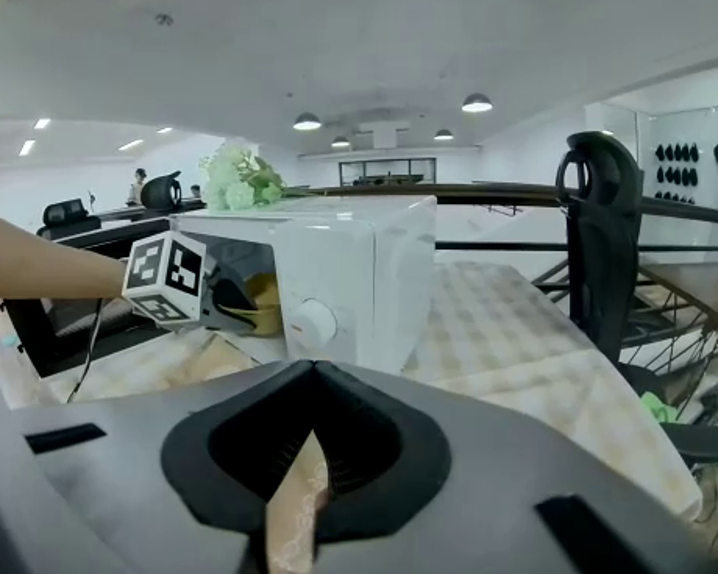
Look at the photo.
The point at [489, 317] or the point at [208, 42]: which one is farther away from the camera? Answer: the point at [208, 42]
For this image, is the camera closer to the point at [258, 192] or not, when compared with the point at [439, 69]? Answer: yes
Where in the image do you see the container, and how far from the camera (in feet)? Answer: [267, 317], 1 ft
